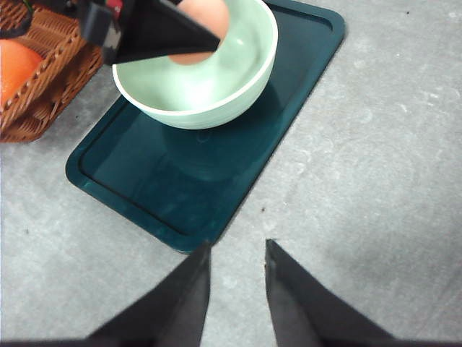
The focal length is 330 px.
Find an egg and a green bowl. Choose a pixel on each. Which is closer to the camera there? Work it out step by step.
Egg: at (206, 21), depth ≈ 23.2 cm
Green bowl: at (210, 93), depth ≈ 30.0 cm
Depths: 23.2 < 30.0
Answer: egg
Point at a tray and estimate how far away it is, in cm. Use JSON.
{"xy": [216, 181], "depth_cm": 26.8}
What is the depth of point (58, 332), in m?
0.24
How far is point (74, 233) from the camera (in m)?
0.27
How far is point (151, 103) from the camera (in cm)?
27.4
